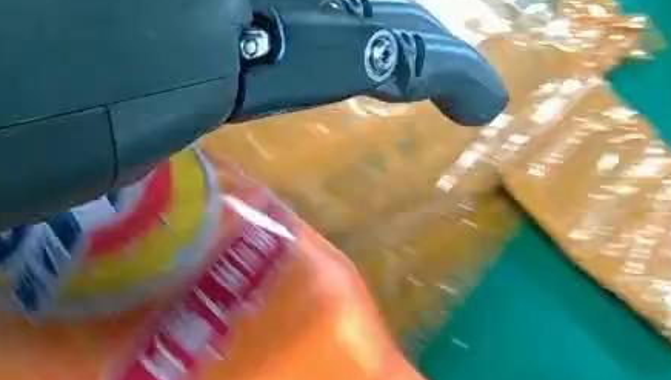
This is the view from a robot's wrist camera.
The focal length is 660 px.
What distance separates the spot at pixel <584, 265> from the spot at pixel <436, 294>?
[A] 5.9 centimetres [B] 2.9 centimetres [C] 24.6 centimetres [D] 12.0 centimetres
A
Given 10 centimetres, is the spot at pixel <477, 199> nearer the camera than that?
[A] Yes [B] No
B
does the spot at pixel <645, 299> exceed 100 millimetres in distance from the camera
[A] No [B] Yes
B
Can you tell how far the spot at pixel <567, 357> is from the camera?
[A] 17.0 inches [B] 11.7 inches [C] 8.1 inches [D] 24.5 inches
C
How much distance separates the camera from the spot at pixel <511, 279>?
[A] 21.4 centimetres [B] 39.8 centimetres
A
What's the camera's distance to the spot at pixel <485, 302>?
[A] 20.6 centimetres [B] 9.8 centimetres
A
